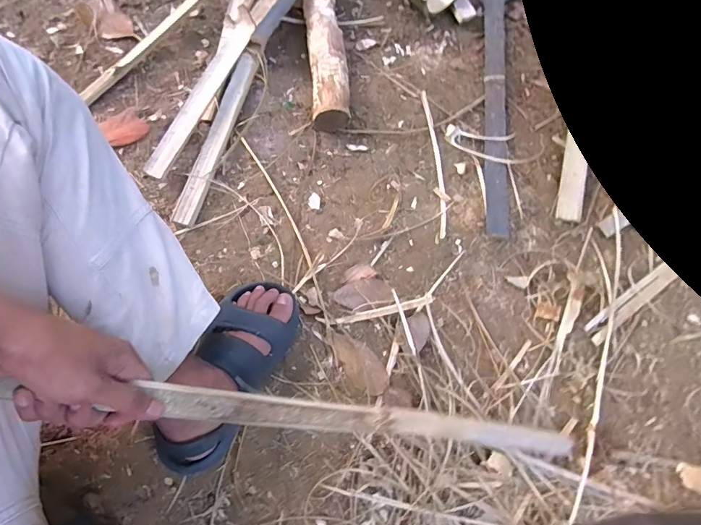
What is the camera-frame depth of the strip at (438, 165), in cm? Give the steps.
Edges: (425, 90), (444, 238)
Actual size across the line of sight ≈ 25.0 cm
Apparent size = √((444 − 425)² + (238 − 90)²) = 149 px
Focal length ≈ 420 px
Depth = focal length × actual size ÷ apparent size = 420 × 25.0 ÷ 149 = 70.5 cm
